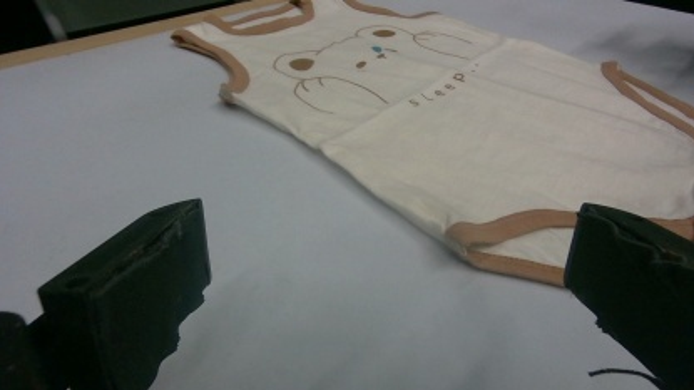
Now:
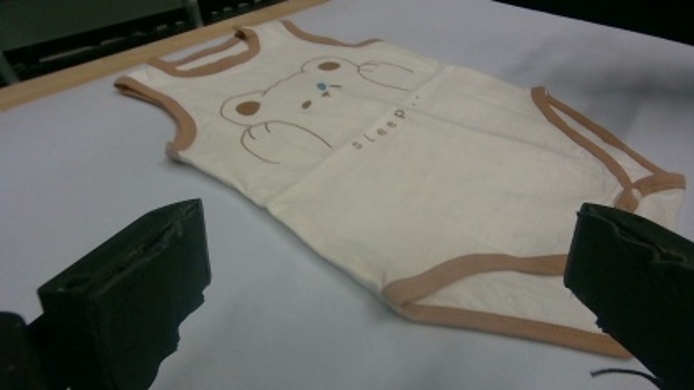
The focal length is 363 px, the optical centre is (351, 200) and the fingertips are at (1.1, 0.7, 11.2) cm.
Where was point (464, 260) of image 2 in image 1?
[533, 214]
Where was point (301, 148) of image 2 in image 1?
[356, 101]
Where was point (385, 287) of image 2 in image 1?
[449, 228]
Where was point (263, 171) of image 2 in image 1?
[317, 118]
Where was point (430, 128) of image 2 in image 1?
[492, 92]
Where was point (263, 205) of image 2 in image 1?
[316, 146]
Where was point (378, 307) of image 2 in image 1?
[440, 251]
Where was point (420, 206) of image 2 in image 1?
[483, 161]
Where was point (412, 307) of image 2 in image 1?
[476, 254]
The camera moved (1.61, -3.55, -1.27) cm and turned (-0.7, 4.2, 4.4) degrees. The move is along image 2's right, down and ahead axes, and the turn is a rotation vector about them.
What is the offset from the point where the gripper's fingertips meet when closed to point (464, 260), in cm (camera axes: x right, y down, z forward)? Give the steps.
In image 1: (533, 214)
Lens distortion: small
Corrected for the turn = (533, 214) rotated by (0.7, -4.2, -4.4) degrees = (501, 197)
Shift in y = 197 - 260 = -63 px
Pixels from centre = 197 - 200 = -3 px
Depth = (focal length · move down - pixels from centre · move ahead) / shift = (363 · (-3.55) - (-3) · (-1.27)) / (-63) = (-1288.65 - 3.81) / (-63) = -1292.46 / (-63) = 20.5 cm
Right of the camera = (x - centre x) · depth / focal length = (464 - 351) · 20.5 / 363 = 6.4 cm
Down from the camera = (y - centre y) · depth / focal length = (260 - 200) · 20.5 / 363 = 3.4 cm
Offset = (right, down, depth) - fingertips = (6.4, 3.4, 20.5) - (1.1, 0.7, 11.2) = (5.3, 2.7, 9.3) cm
Between the fingers? no
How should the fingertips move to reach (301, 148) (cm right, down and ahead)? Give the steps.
In image 1: (356, 101)
Lens distortion: small
Corrected for the turn = (356, 101) rotated by (0.7, -4.2, -4.4) degrees = (322, 97)
Shift in y = 97 - 148 = -51 px
Pixels from centre = 97 - 200 = -103 px
Depth = (focal length · move down - pixels from centre · move ahead) / shift = (363 · (-3.55) - (-103) · (-1.27)) / (-51) = (-1288.65 - 130.81) / (-51) = -1419.46 / (-51) = 27.8 cm
Right of the camera = (x - centre x) · depth / focal length = (301 - 351) · 27.8 / 363 = -3.8 cm
Down from the camera = (y - centre y) · depth / focal length = (148 - 200) · 27.8 / 363 = -4.0 cm
Offset = (right, down, depth) - fingertips = (-3.8, -4.0, 27.8) - (1.1, 0.7, 11.2) = (-4.9, -4.7, 16.6) cm
Between the fingers? no
